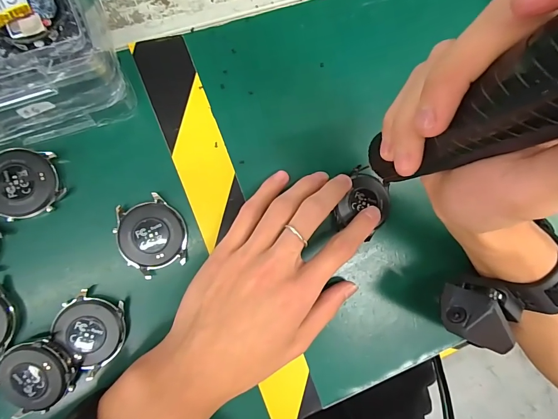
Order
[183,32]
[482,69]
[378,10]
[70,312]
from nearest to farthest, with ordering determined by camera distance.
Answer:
[482,69], [70,312], [183,32], [378,10]

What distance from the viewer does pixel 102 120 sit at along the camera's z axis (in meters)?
0.239

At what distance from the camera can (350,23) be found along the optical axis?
0.275 m

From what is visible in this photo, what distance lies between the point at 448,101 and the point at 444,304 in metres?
0.144

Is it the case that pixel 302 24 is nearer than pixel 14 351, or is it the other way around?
pixel 14 351

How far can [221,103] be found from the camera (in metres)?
0.257

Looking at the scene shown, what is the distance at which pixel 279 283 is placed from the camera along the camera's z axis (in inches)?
8.13

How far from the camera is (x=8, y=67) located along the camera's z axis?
0.633 ft

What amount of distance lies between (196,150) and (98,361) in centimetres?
15.9

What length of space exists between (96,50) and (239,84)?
0.098 metres

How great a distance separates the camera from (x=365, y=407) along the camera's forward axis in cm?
41.3

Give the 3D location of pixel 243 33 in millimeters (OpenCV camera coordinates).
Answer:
(-27, -134, 259)

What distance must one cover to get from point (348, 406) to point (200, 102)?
38.2 cm

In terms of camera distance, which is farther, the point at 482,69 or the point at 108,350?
the point at 108,350

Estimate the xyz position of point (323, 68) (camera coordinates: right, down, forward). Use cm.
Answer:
(3.6, -11.2, 27.2)

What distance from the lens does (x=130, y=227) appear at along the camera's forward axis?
0.233 metres

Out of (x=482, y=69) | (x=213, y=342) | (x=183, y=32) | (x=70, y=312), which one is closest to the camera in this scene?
(x=482, y=69)

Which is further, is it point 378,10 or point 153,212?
point 378,10

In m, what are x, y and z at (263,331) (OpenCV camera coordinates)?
(-0.009, 0.073, 0.205)

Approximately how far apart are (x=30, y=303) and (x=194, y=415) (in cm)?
13.9

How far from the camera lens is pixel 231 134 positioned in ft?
0.844

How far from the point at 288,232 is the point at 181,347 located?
0.317 ft

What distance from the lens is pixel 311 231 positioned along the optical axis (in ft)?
0.701
